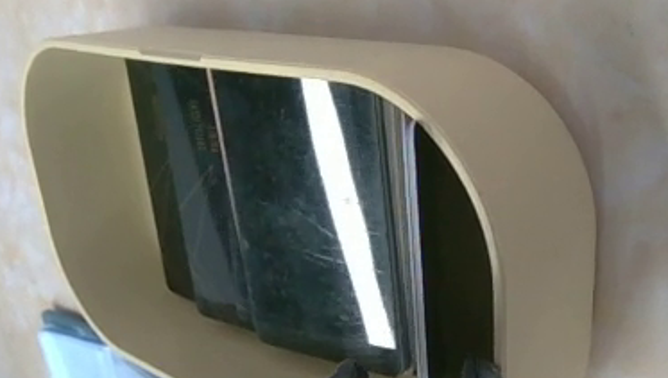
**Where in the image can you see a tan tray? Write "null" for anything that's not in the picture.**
[538, 190]

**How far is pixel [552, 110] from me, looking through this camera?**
Measured from the camera, pixel [552, 110] is 16.2 centimeters away.

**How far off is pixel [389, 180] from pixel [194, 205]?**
Measured in 3D, the distance from pixel [194, 205] to pixel [389, 180] is 9.0 centimeters.

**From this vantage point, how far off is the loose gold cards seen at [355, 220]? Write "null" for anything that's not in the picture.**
null

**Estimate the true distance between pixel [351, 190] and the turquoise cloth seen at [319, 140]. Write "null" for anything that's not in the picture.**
null

